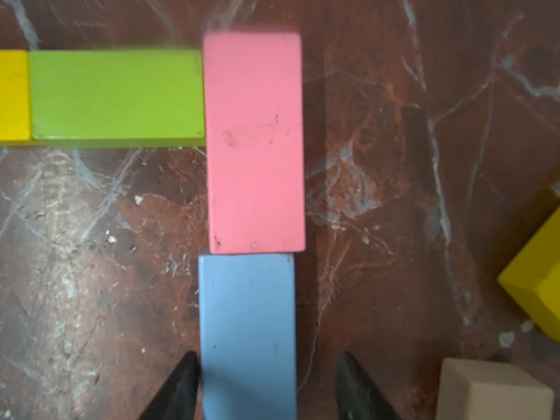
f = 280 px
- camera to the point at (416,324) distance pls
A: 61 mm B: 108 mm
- B
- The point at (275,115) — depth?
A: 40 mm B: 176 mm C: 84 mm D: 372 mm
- C
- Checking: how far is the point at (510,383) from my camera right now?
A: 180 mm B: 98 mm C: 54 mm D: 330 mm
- B
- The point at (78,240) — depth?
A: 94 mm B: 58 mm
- A
